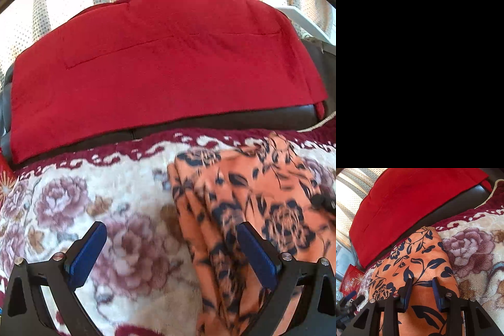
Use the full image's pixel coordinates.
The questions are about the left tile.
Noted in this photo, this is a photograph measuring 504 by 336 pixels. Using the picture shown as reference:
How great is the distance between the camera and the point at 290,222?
0.388 ft

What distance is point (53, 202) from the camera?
26.0 cm

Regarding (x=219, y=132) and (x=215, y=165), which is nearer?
(x=215, y=165)

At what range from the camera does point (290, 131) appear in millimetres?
361

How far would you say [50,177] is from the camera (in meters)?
0.312

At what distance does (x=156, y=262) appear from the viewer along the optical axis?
6.89 inches

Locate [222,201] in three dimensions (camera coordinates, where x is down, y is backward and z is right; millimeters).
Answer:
(33, -149, 55)

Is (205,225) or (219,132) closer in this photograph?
(205,225)

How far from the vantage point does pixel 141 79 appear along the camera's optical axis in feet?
1.211

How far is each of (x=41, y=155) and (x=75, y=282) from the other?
1.742 feet

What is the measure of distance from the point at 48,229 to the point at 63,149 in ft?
0.896

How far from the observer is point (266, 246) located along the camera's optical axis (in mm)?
65

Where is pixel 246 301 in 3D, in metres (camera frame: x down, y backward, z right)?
(0.105, -0.079, 0.063)

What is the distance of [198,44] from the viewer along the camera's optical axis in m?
0.340

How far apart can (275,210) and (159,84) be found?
37.7 centimetres

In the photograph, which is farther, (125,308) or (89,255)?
(125,308)

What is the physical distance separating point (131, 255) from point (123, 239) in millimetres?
30
